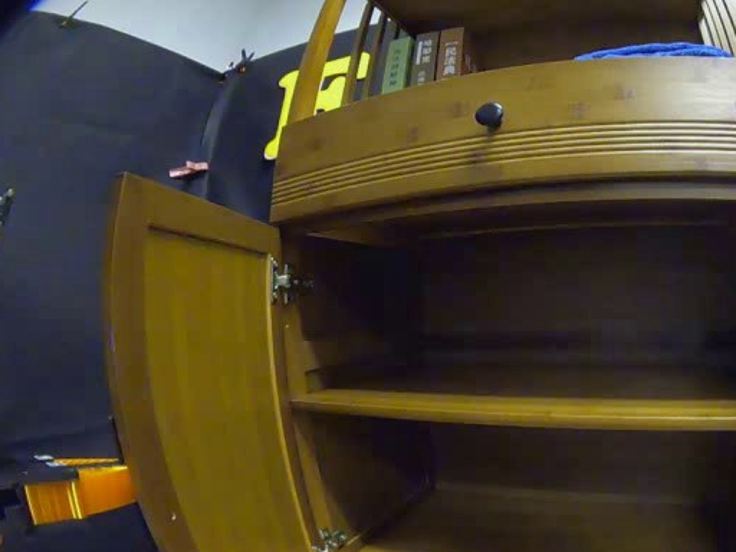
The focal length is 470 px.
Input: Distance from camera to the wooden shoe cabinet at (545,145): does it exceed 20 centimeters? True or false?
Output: True.
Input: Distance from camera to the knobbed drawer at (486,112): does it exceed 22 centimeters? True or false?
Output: True.
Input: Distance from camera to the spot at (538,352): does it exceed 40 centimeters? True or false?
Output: True.
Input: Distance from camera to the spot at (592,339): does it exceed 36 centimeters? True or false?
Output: True.
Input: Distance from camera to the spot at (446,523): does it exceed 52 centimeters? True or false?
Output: True.
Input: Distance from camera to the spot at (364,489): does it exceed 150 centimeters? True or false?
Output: False.
